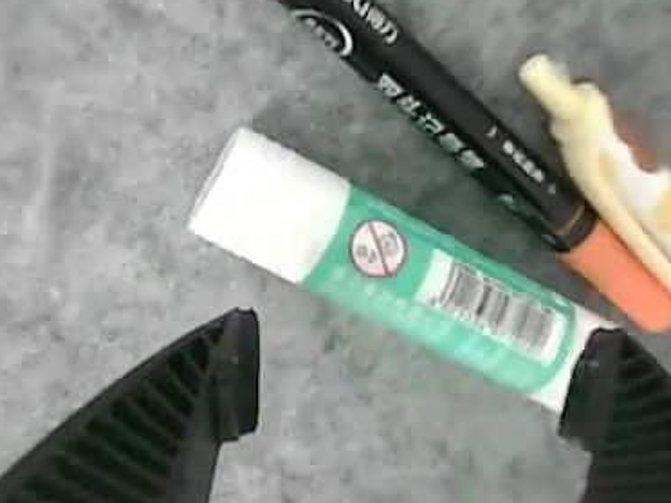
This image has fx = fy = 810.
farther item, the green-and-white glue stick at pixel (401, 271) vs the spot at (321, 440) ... the spot at (321, 440)
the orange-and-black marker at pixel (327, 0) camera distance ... 5.1 in
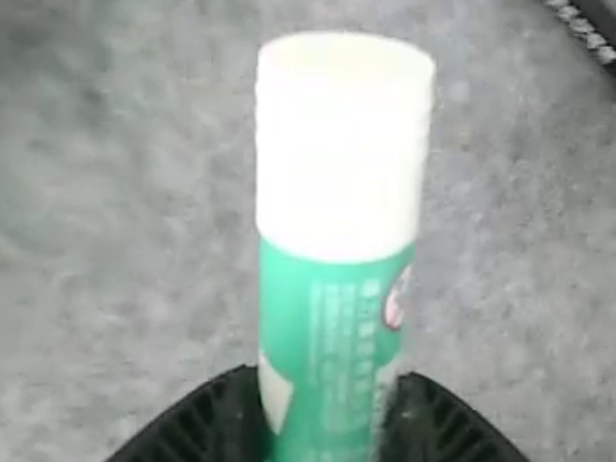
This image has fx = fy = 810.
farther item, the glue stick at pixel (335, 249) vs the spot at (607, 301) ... the spot at (607, 301)
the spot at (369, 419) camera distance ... 4.7 in
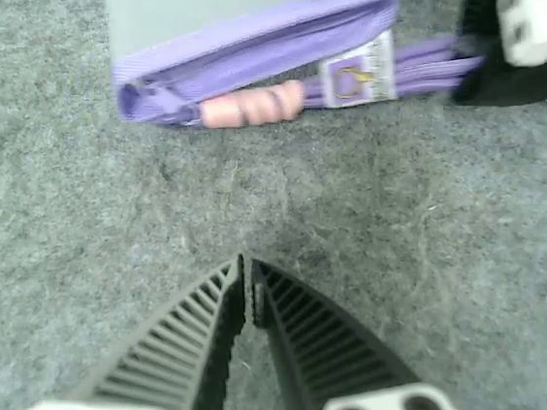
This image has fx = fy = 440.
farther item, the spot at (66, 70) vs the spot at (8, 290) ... the spot at (66, 70)
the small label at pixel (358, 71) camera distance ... 6.9 in
